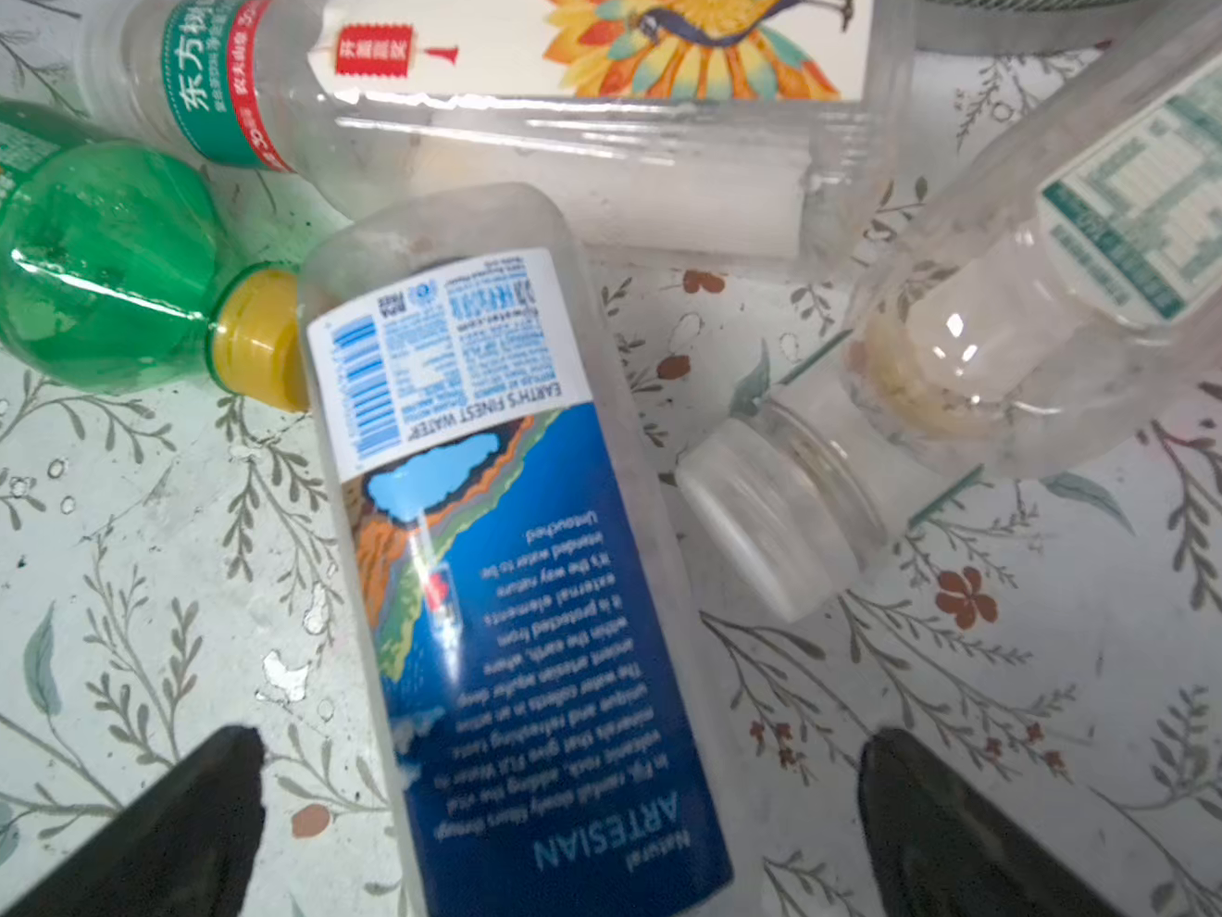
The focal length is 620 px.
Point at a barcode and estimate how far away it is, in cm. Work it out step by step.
Position in the image: (358, 338)
Edges: (352, 323), (378, 452)
Apparent span = sqrt((378 - 352)**2 + (452 - 323)**2) = 132 px
True span ~ 2.3 cm
Distance from the camera = focal length * true span / apparent span = 620 * 2.3 / 132 = 10.8 cm
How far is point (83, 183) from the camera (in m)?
0.14
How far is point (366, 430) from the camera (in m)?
0.11
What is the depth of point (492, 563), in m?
0.10
